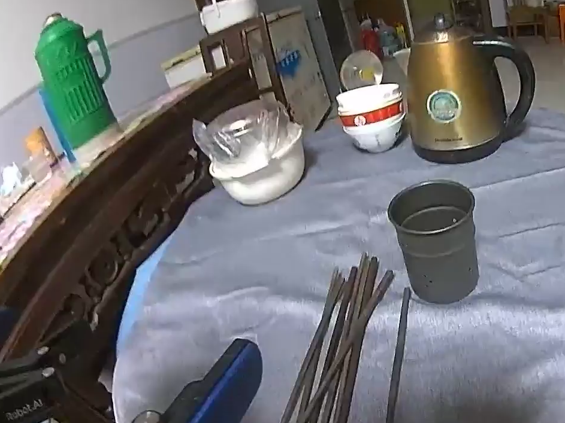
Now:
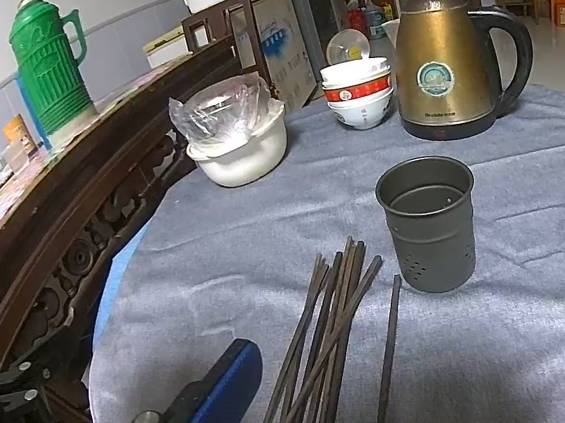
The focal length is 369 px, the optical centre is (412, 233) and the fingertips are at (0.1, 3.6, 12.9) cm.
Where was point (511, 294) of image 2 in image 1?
[510, 304]
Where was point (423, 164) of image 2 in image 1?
[431, 188]
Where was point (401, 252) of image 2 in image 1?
[411, 266]
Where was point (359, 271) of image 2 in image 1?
[372, 283]
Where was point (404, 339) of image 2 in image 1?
[412, 344]
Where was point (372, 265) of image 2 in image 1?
[385, 279]
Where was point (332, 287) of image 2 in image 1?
[347, 298]
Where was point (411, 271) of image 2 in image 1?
[420, 283]
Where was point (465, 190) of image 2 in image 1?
[468, 211]
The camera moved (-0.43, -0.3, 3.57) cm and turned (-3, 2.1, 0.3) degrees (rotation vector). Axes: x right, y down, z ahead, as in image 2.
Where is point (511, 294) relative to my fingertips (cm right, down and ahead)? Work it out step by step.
Same point in image 1: (510, 304)
Lens distortion: too large to triangulate
Depth by eye ≈ 31.0 cm
Right of the camera ≈ 8.7 cm
Down from the camera ≈ 5.3 cm
Offset = (right, down, depth) - fingertips = (8.7, 5.3, 31.0) - (0.1, 3.6, 12.9) = (8.6, 1.7, 18.1) cm
Would the fingertips close on that exact spot? no
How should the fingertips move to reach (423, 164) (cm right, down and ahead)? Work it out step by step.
Same point in image 1: (431, 188)
Lens distortion: small
With the camera's turn undone = (431, 188) rotated by (3, -2.1, -0.3) degrees = (417, 168)
Shift in x = 417 - 423 = -6 px, too small to triangulate
Depth by eye ≈ 32.0 cm
Right of the camera = (x - centre x) * depth / focal length = (423 - 412) * 32.0 / 369 = 1.0 cm
Down from the camera = (y - centre y) * depth / focal length = (164 - 233) * 32.0 / 369 = -6.0 cm
Offset = (right, down, depth) - fingertips = (1.0, -6.0, 32.0) - (0.1, 3.6, 12.9) = (0.9, -9.6, 19.1) cm
Would the fingertips close on that exact spot? no
